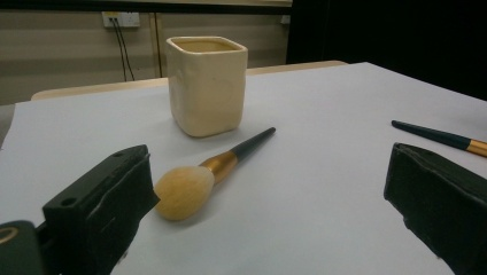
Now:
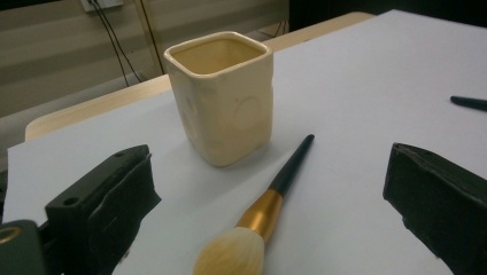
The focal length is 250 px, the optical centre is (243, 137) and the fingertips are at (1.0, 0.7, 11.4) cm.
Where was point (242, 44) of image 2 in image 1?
[227, 46]
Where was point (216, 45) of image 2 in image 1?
[208, 45]
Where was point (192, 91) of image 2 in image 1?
[181, 65]
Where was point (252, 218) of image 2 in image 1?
[210, 162]
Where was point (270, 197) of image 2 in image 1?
[228, 154]
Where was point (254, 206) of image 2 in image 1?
[214, 157]
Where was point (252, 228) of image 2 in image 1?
[208, 168]
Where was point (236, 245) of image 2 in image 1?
[191, 170]
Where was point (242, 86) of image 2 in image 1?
[220, 69]
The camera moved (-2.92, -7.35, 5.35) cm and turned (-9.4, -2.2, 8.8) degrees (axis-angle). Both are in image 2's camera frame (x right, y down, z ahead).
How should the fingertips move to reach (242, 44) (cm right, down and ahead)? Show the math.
Match in image 1: (227, 46)
Lens distortion: small
Corrected for the turn = (227, 46) rotated by (9.4, 2.2, -8.8) degrees = (218, 0)
Disparity in y = 0 - 44 = -44 px
Pixels from centre = 0 - 137 = -137 px
Depth = (focal length · move down - pixels from centre · move ahead) / disparity = (250 · (-7.35) - (-137) · 5.35) / (-44) = (-1837.5 - (-732.95)) / (-44) = -1104.55 / (-44) = 25.1 cm
Right of the camera = (x - centre x) · depth / focal length = (242 - 243) · 25.1 / 250 = -0.1 cm
Down from the camera = (y - centre y) · depth / focal length = (44 - 137) · 25.1 / 250 = -9.3 cm
Offset = (right, down, depth) - fingertips = (-0.1, -9.3, 25.1) - (1.0, 0.7, 11.4) = (-1.1, -10.0, 13.7) cm
Between the fingers? no
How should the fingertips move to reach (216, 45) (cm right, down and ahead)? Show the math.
Match in image 1: (208, 45)
Lens distortion: small
Corrected for the turn = (208, 45) rotated by (9.4, 2.2, -8.8) degrees = (198, 2)
Disparity in y = 2 - 45 = -43 px
Pixels from centre = 2 - 137 = -135 px
Depth = (focal length · move down - pixels from centre · move ahead) / disparity = (250 · (-7.35) - (-135) · 5.35) / (-43) = (-1837.5 - (-722.25)) / (-43) = -1115.25 / (-43) = 25.9 cm
Right of the camera ≈ -2.9 cm
Down from the camera ≈ -9.7 cm
Offset = (right, down, depth) - fingertips = (-2.9, -9.7, 25.9) - (1.0, 0.7, 11.4) = (-3.9, -10.4, 14.5) cm
Between the fingers? no
